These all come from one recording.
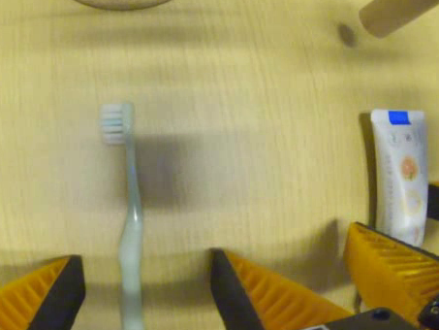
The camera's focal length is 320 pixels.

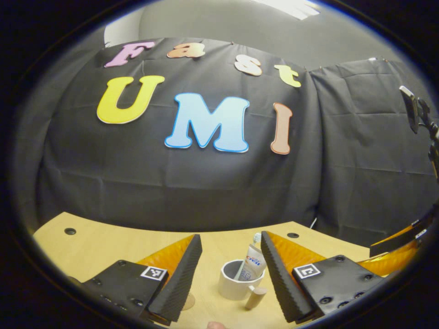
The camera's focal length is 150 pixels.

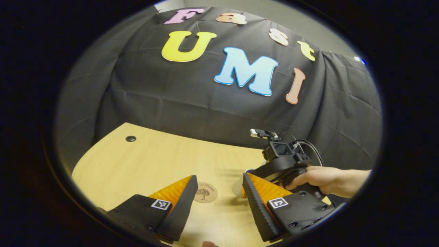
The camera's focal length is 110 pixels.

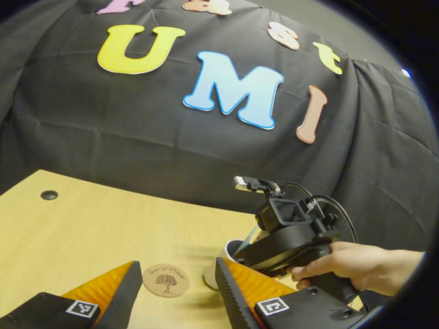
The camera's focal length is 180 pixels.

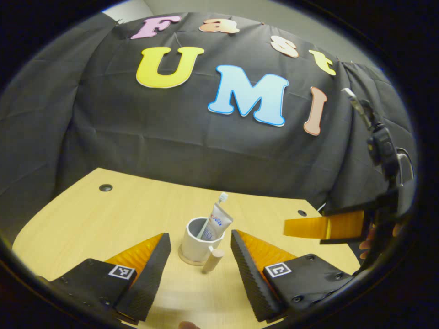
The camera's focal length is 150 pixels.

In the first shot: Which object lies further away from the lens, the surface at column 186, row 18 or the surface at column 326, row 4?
The surface at column 326, row 4 is the more distant one.
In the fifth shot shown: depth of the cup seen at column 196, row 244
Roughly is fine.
That's 27 cm.
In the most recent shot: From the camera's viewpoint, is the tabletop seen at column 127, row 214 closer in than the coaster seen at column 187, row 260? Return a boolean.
false
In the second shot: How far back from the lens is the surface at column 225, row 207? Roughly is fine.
Estimated at 73 cm.
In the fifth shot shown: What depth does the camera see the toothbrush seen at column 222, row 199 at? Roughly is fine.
The toothbrush seen at column 222, row 199 sits about 35 cm away.
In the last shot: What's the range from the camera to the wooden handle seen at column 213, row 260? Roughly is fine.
24 cm or so.
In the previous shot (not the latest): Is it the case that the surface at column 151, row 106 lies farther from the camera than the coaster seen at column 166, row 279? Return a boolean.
true
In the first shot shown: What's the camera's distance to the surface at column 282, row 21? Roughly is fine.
I'd say 17 cm.
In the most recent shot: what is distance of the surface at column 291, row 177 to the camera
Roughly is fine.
87 cm, roughly.
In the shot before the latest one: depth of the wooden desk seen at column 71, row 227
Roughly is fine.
Roughly 32 cm from the viewpoint.
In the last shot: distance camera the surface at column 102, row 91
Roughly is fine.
The surface at column 102, row 91 sits about 57 cm away.
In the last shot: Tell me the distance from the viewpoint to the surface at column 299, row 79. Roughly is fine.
70 cm.
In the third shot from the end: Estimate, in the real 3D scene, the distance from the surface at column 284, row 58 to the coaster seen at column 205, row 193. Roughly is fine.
About 115 cm.
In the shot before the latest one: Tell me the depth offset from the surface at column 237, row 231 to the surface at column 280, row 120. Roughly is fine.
18 cm.
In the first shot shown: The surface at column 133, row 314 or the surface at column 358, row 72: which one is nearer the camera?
It's the surface at column 133, row 314.
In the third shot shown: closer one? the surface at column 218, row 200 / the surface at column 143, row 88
The surface at column 218, row 200.
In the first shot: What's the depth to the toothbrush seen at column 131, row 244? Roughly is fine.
About 14 cm.
